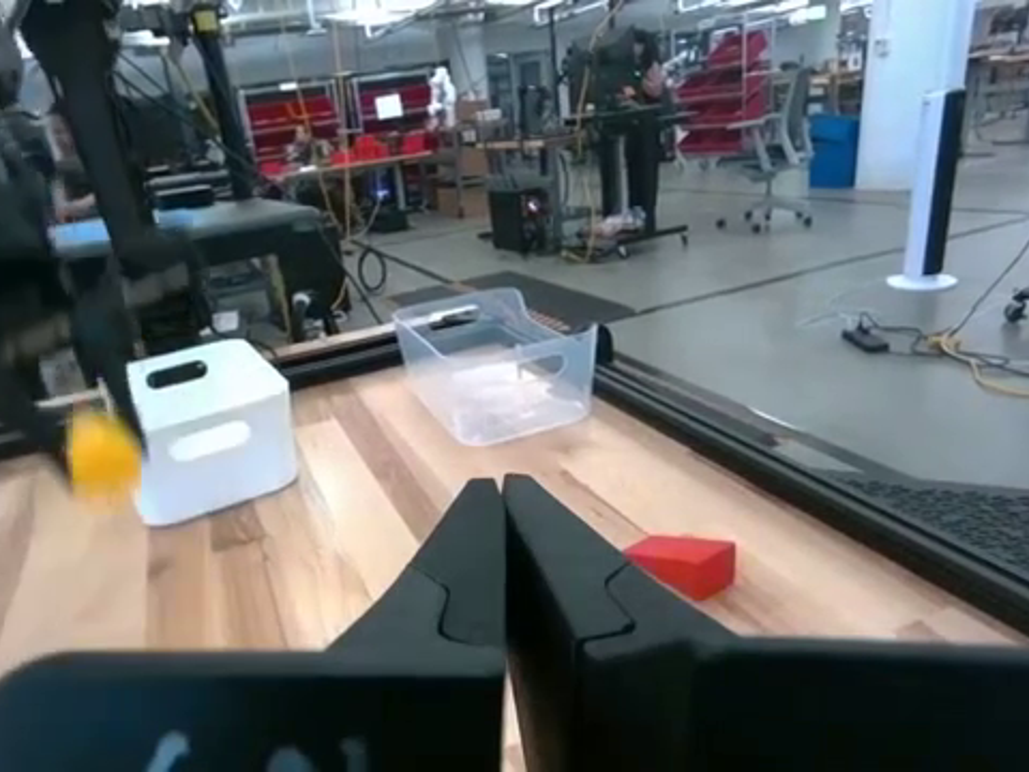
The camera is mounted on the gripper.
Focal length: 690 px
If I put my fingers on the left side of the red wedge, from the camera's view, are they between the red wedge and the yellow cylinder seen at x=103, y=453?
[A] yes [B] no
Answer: A
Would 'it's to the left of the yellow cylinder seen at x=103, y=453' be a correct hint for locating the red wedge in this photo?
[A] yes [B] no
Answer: B
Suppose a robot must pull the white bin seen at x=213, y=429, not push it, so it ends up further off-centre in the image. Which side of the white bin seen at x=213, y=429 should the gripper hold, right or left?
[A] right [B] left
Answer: B
